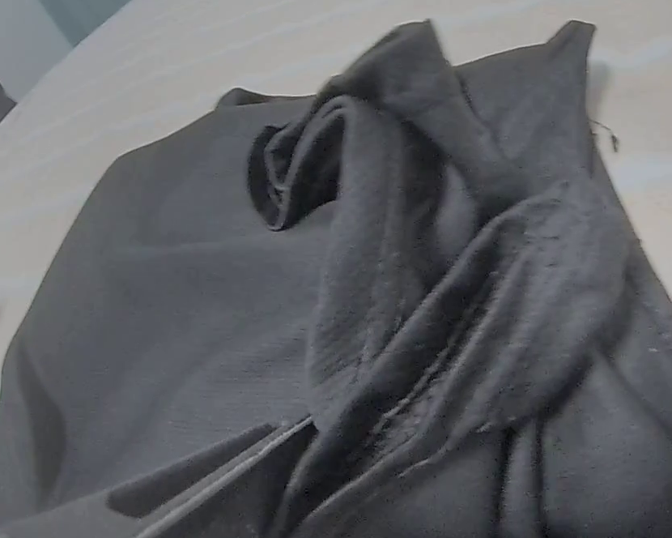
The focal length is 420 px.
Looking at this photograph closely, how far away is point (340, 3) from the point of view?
31.5cm

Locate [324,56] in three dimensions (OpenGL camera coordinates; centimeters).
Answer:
(-1.5, 13.8, -26.6)

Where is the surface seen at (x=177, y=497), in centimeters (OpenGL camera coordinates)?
(-2.9, -3.8, -7.2)

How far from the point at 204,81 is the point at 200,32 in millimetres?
157

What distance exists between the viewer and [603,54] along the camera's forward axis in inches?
6.01

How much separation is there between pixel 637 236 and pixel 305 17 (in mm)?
323

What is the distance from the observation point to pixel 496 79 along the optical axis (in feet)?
0.505

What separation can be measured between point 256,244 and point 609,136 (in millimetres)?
139

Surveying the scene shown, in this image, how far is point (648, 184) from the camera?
0.112 m

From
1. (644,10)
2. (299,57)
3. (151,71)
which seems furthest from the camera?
(151,71)

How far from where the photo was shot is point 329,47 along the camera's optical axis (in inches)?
10.64

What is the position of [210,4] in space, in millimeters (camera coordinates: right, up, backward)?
(-192, 336, -520)

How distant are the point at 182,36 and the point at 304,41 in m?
0.258

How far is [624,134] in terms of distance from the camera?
0.415ft

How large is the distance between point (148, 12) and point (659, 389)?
3.009ft

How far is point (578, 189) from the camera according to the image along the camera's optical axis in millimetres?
114

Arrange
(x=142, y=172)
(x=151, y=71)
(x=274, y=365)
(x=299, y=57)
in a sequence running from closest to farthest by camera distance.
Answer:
1. (x=274, y=365)
2. (x=142, y=172)
3. (x=299, y=57)
4. (x=151, y=71)

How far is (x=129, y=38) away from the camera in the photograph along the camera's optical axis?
0.624m

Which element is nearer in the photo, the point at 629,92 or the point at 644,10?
the point at 629,92

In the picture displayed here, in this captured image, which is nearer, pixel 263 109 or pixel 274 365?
pixel 274 365

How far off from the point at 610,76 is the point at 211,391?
199 mm

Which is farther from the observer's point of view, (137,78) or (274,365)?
(137,78)

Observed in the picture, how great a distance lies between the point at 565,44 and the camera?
0.450 ft
